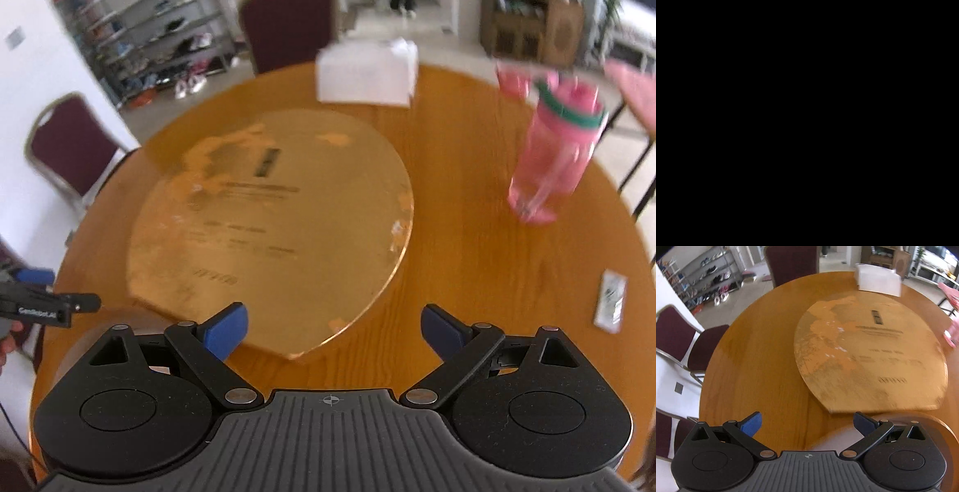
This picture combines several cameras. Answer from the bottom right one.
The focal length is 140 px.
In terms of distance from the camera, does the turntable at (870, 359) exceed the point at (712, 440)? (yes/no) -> yes
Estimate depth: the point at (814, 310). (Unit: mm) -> 313 millimeters
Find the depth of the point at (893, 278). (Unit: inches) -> 13.0 inches
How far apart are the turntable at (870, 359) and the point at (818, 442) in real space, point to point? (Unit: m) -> 0.180 meters
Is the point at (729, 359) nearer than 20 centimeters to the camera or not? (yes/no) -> no
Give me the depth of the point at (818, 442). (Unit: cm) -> 23.7 centimeters
